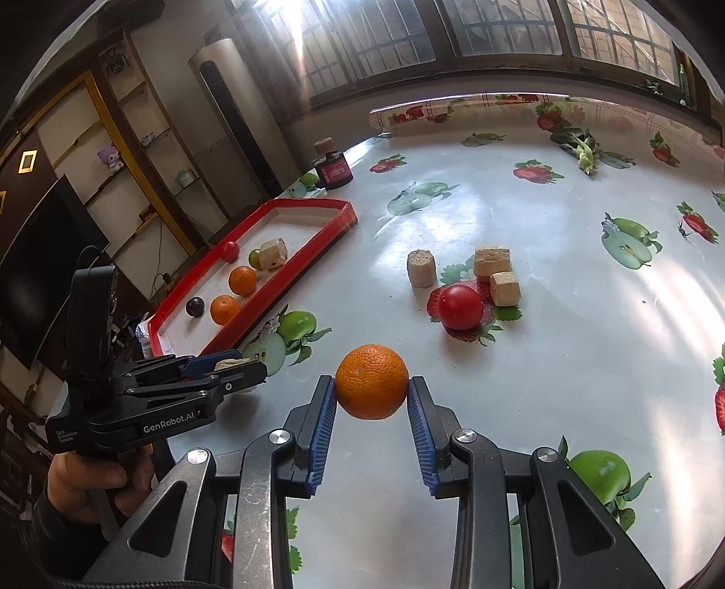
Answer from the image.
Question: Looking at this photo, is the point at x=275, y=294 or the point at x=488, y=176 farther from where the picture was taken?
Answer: point at x=488, y=176

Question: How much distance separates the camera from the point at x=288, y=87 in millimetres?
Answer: 1586

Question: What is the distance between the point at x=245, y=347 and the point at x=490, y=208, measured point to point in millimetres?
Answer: 304

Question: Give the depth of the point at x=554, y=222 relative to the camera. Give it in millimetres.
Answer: 232

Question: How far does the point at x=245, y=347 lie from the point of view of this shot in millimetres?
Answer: 262

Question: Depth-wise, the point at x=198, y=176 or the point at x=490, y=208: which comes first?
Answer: point at x=490, y=208

